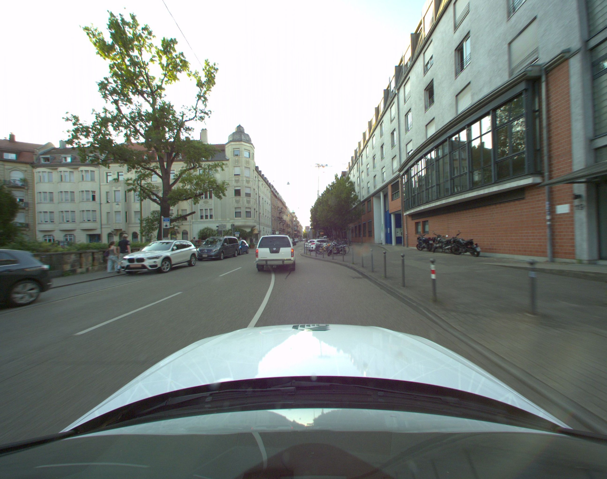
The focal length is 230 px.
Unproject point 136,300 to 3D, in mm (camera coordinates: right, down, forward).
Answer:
(-4484, 1617, 5934)

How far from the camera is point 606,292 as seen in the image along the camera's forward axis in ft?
13.2

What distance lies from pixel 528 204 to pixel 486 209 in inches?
90.8

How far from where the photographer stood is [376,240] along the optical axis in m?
32.8

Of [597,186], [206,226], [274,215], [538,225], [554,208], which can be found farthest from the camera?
[274,215]

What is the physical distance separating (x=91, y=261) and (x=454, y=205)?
20480 millimetres

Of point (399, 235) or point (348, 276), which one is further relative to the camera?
point (399, 235)

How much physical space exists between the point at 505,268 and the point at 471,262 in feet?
5.97

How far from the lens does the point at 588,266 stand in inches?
262

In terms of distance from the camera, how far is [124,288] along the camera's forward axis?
7.53 metres

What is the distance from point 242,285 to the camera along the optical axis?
7.87 meters

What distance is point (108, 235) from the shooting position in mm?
41174

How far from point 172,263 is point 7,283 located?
6.32 meters

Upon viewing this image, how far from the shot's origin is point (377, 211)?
32800 millimetres

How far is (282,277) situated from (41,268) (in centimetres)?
689

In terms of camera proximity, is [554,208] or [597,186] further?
[554,208]

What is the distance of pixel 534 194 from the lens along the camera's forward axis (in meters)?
9.17

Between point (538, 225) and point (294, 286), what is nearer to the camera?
point (294, 286)

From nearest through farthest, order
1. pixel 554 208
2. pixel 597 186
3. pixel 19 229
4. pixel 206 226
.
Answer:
pixel 597 186 < pixel 554 208 < pixel 19 229 < pixel 206 226

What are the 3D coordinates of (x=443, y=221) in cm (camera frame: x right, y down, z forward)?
(927, -111, 1552)

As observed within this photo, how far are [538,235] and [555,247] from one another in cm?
76

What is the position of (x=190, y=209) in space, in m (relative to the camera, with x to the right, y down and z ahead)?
(-20.80, -5.06, 40.38)

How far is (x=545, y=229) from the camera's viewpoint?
8.81 metres
